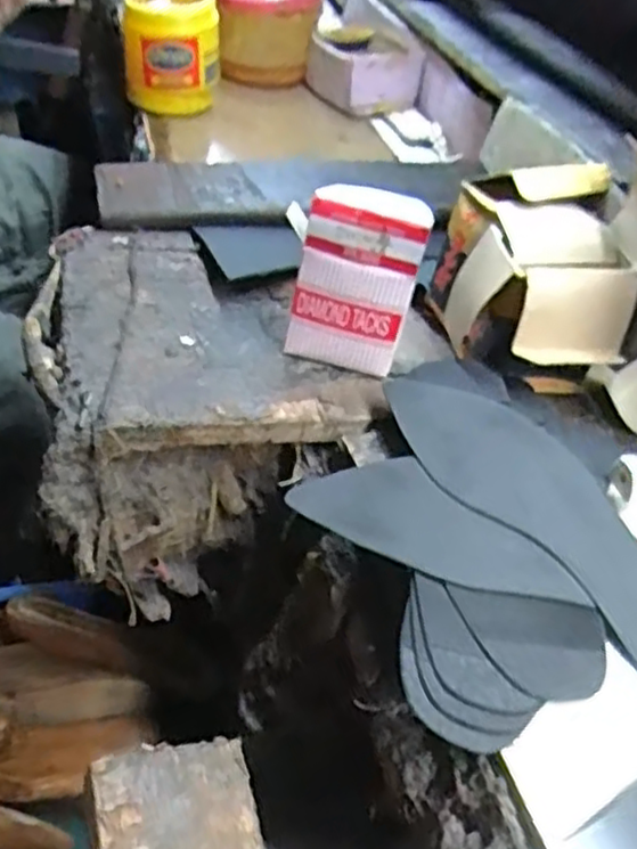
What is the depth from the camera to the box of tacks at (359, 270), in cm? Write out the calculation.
Edge pixels: (376, 188), (330, 364)
Real size across the view ≈ 11.8 cm
Apparent size = √((376 - 330)² + (364 - 188)²) = 182 px
Focal length ≈ 790 px
Depth = focal length · real size / apparent size = 790 · 11.8 / 182 = 51.2 cm
